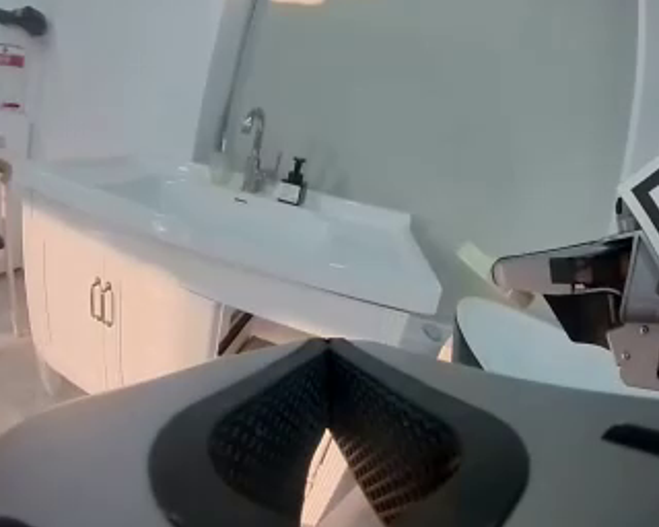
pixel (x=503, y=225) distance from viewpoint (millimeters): 1077
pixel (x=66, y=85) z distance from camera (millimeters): 1009
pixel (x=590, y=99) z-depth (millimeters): 867
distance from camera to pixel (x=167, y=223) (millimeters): 550
